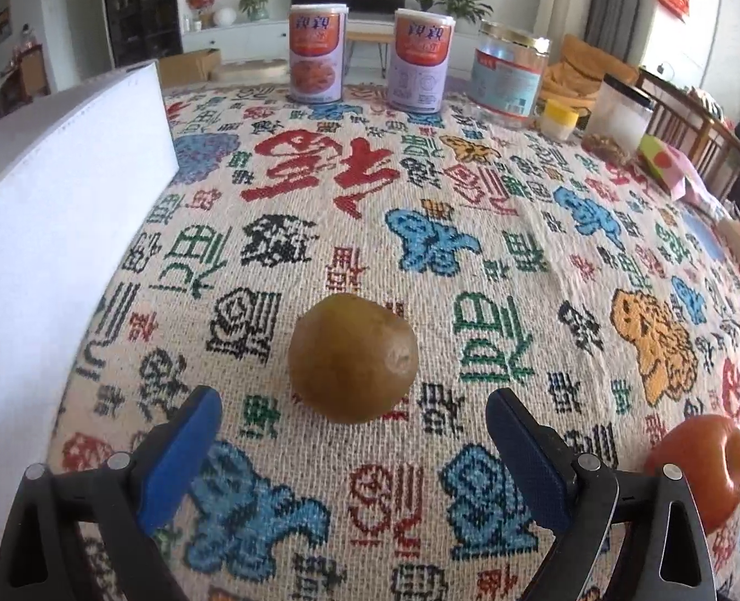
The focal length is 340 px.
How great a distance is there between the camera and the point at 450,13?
1.802 metres

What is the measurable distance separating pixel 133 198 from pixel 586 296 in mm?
305

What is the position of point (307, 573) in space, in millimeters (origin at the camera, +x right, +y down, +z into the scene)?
(-21, 101, 93)

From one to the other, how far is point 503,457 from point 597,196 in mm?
305

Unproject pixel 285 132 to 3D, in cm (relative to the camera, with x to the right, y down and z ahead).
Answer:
(-7.7, -15.6, 27.9)

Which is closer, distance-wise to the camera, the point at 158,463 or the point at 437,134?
the point at 158,463

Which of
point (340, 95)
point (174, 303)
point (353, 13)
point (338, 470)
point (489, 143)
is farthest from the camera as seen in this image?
point (353, 13)

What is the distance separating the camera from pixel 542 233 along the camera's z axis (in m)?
0.221

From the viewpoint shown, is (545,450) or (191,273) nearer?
(545,450)

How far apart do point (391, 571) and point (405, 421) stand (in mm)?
64

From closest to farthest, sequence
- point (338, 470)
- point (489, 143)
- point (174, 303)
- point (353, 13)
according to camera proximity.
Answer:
point (338, 470) < point (174, 303) < point (489, 143) < point (353, 13)

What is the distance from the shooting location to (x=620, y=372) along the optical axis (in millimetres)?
155

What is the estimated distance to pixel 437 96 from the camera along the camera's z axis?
0.320 meters

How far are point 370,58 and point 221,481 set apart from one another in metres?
2.722

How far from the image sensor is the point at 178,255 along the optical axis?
0.179 meters

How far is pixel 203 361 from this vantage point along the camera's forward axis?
0.141 meters

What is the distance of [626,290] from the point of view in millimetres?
197

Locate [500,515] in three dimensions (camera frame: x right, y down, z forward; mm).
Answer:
(55, 88, 111)

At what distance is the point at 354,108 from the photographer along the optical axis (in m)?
0.321

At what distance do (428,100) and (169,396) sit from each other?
14.15 inches

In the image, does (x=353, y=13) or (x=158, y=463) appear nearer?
(x=158, y=463)

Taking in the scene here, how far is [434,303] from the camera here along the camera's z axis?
175mm

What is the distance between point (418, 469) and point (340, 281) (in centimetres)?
10.2
